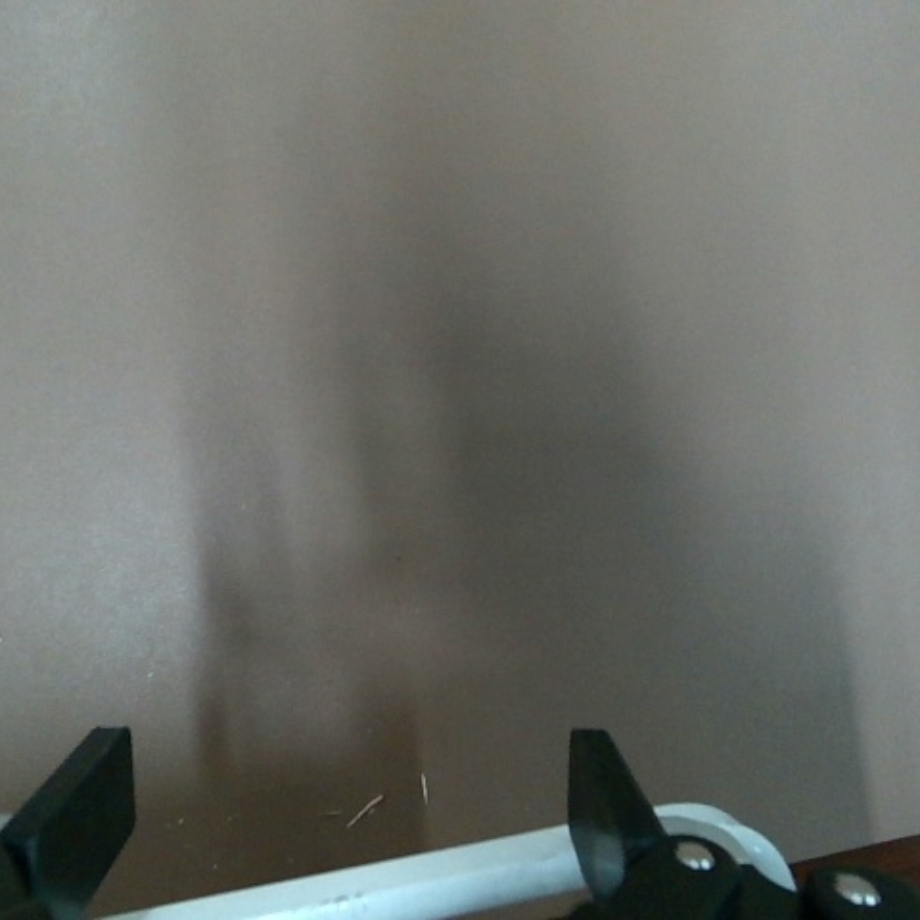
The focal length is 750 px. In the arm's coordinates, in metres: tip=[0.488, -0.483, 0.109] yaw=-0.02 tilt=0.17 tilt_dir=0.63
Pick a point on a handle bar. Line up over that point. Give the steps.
Handle bar: at (413, 880)
Where the gripper would land: (330, 636)
Gap right in the picture ≈ 0.009 m
Gap up in the picture ≈ -0.017 m
Picture right, in the arm's axes = (cos(yaw), sin(yaw)) = (cos(-0.02), sin(-0.02)) = (1.000, -0.020)
Picture up, in the arm's axes = (-sin(yaw), cos(yaw)) = (0.020, 1.000)
Move = gap right × picture right + gap up × picture up = 0.009 × (1.000, -0.020) + (-0.017) × (0.020, 1.000) = (0.009, -0.017) m
New position = tip + move = (0.488, -0.483) + (0.009, -0.017) = (0.497, -0.500) m
Length of the move = √(0.009² + (-0.017)²) = 0.019 m
Lined up to begin with (within 0.02 m)? 0.019 < 0.02, so yes
